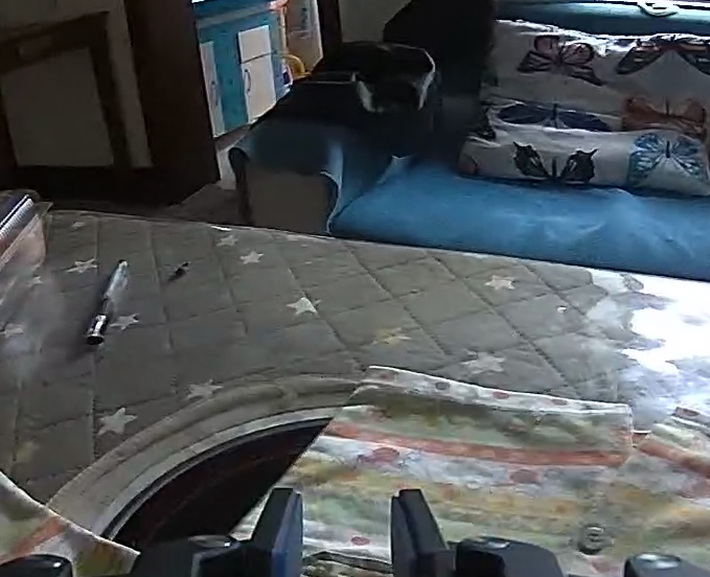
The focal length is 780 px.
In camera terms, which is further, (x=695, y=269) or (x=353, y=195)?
(x=353, y=195)

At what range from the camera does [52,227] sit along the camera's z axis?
82.0 cm

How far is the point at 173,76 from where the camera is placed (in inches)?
111.13

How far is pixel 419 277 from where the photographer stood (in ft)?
2.013

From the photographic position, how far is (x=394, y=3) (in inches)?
87.58

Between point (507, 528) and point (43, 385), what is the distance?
34.0 centimetres

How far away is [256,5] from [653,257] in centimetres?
278.5

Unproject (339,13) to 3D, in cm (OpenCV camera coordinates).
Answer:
(-4.7, -85.8, 231.8)

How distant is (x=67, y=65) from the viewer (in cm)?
283.9

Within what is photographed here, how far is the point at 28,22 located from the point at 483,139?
2066 millimetres

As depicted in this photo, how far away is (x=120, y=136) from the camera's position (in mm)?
2903

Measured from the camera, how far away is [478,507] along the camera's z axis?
1.236 feet

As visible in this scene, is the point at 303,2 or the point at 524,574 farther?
the point at 303,2

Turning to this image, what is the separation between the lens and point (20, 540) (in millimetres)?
369

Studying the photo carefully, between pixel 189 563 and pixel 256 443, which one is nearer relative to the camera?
pixel 189 563

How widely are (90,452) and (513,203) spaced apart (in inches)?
51.10

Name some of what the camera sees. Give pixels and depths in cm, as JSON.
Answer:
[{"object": "blue sofa", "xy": [657, 233], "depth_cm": 140.3}, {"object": "shirt", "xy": [552, 493], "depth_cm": 37.8}]

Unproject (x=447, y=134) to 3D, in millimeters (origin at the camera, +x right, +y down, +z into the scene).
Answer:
(227, -381, 1887)
